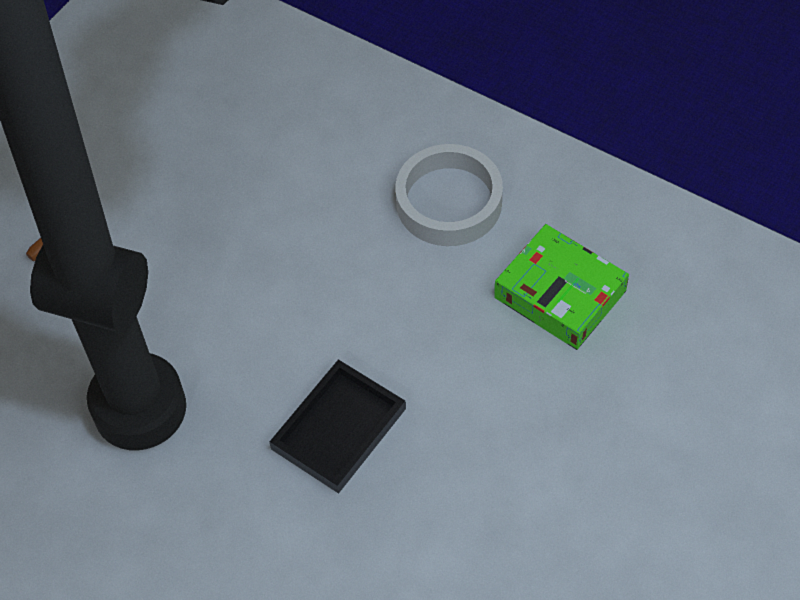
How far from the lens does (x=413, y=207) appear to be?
1.284 metres

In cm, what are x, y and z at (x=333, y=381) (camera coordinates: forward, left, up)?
(121.7, 5.5, -6.7)

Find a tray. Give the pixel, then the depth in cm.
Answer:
(338, 425), 119.8 cm

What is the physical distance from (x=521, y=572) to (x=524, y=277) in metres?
0.251

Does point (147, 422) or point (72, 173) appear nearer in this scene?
point (72, 173)

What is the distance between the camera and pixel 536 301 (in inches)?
48.17

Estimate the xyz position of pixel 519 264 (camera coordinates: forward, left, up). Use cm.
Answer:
(124.3, -10.0, 3.0)

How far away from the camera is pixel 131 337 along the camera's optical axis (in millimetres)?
1092

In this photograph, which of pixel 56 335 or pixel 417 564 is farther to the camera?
pixel 56 335

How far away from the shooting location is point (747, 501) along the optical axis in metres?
1.153

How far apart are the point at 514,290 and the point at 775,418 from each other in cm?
23.4

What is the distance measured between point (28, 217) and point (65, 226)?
0.379 meters

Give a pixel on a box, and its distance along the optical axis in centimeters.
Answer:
[561,286], 123.0 centimeters

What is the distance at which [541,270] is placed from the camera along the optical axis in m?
1.239

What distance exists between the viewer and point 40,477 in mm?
1186

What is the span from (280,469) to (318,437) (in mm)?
40

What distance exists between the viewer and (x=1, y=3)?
2.640ft

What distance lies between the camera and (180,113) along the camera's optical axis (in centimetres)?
138.0
